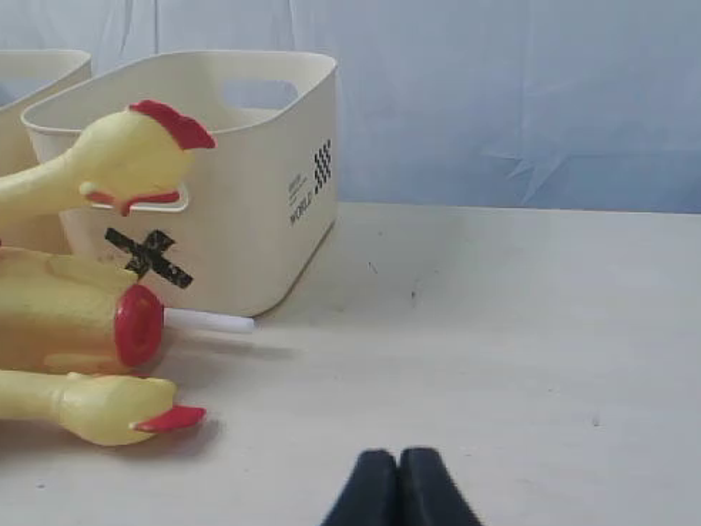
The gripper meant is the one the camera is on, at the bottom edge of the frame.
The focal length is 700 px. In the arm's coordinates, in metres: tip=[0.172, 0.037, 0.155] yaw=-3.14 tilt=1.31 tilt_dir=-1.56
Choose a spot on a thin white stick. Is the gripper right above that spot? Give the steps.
Thin white stick: at (208, 322)
Going straight down, the gripper lands: below the image
Offset right in the image ≈ -0.136 m
Offset up in the image ≈ 0.323 m
Image right, in the arm's axes = (cos(yaw), sin(yaw)) = (cos(-3.14), sin(-3.14)) = (-1.000, -0.002)
Image up, in the arm's axes = (-sin(yaw), cos(yaw)) = (0.002, -1.000)
Move = offset right × image right + offset up × image up = -0.136 × (-1.000, -0.002) + 0.323 × (0.002, -1.000) = (0.137, -0.323) m
New position = tip + move = (0.172, 0.037) + (0.137, -0.323) = (0.309, -0.286) m
Length of the move = √(0.137² + (-0.323)²) = 0.351 m
Lined up (within 0.02 m)? 0.351 ≥ 0.02, so no
